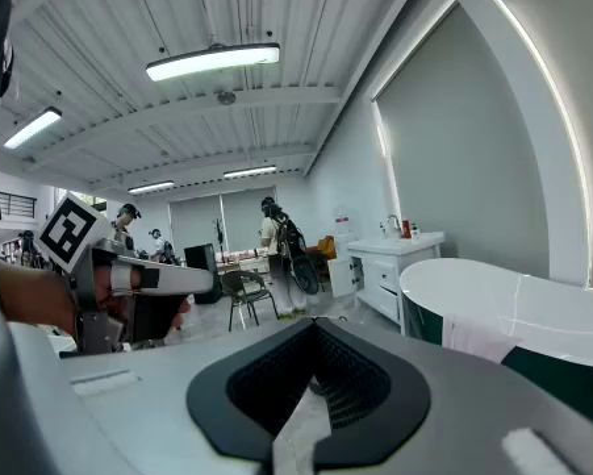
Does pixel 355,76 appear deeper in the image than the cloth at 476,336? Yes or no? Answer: yes
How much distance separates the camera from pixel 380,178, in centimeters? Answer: roughly 211.7 cm
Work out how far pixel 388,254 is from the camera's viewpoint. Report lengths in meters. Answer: roughly 1.432 m
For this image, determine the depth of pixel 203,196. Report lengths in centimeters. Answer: roughly 436.8 cm
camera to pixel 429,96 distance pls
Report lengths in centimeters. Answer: roughly 126.5 cm
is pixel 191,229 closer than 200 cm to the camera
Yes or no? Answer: no
